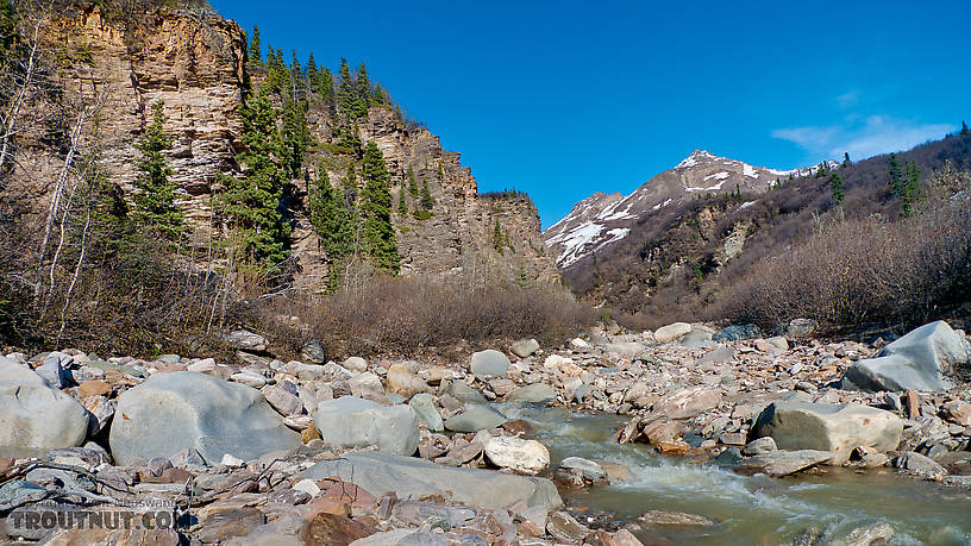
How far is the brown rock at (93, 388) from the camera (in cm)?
538.3
